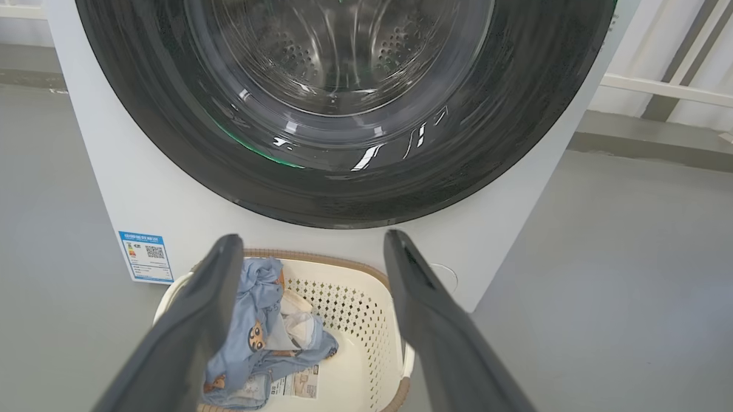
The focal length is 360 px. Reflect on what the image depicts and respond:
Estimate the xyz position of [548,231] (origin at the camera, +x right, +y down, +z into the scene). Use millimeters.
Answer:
(416, 57, 899)

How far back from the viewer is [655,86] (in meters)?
1.272

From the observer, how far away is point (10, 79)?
0.954 m

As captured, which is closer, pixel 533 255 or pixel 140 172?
pixel 140 172

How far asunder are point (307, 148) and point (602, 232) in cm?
81.3

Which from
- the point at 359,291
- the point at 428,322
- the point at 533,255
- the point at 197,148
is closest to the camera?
the point at 428,322

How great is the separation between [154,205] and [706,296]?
1.060 metres

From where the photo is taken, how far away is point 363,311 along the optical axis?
554 millimetres

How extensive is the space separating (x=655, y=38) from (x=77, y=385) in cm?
169.5

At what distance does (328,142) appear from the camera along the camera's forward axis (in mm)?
440

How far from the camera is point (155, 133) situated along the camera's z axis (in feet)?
1.219

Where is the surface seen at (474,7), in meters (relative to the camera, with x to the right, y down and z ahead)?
(0.106, -0.196, 0.357)

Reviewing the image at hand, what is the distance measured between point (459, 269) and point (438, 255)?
4.8 cm

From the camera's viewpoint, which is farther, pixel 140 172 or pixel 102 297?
pixel 102 297

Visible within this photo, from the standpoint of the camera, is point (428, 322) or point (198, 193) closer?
point (428, 322)

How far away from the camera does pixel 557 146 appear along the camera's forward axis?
17.72 inches

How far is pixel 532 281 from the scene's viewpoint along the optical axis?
764 mm

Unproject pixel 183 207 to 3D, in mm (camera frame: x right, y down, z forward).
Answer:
(-247, 4, 471)

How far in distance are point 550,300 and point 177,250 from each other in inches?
26.07

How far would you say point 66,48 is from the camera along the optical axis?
33.1 cm

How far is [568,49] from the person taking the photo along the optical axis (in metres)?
0.331

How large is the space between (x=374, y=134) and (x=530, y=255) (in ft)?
1.789

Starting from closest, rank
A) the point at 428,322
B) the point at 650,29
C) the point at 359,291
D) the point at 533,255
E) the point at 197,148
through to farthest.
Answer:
the point at 428,322
the point at 197,148
the point at 359,291
the point at 533,255
the point at 650,29
